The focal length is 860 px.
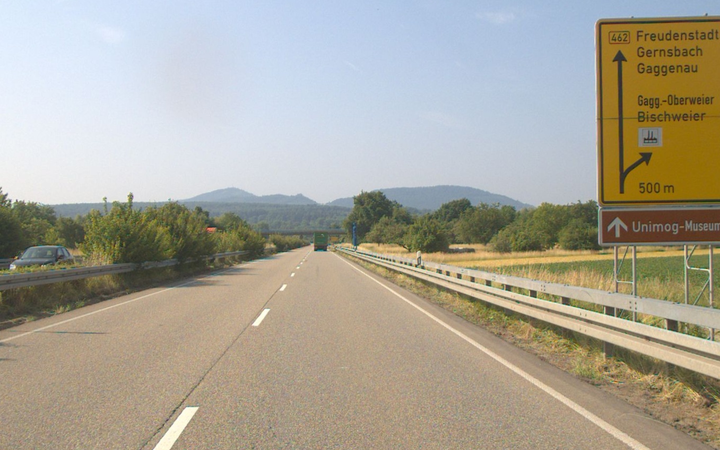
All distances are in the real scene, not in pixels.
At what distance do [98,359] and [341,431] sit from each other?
206 inches

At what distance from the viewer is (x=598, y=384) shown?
33.6 feet

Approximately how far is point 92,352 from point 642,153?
995cm

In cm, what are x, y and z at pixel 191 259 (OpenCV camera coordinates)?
(-901, 179, 4560)

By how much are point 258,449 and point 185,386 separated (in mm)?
2944

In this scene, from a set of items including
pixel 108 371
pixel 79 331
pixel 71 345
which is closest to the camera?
pixel 108 371

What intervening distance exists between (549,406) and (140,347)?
6.52 m

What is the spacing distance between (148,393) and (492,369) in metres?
4.47

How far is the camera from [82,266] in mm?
26678

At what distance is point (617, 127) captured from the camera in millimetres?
15498

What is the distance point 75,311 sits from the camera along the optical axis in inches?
776

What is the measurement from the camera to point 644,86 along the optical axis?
15.6 meters

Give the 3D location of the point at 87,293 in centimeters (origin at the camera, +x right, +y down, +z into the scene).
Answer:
(-792, 190, 2465)

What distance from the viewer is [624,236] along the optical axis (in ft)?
51.0

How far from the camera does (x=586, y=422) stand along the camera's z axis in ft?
25.0

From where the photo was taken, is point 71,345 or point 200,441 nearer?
point 200,441

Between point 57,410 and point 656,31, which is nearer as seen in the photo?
point 57,410

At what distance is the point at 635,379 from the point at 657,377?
79cm

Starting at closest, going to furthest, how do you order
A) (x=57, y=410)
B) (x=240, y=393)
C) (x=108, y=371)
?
(x=57, y=410)
(x=240, y=393)
(x=108, y=371)

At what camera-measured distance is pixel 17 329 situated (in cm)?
1480

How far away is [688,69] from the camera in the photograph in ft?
51.0

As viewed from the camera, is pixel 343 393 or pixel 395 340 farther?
pixel 395 340

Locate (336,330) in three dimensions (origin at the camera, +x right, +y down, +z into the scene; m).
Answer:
(-0.43, 1.82, 15.44)
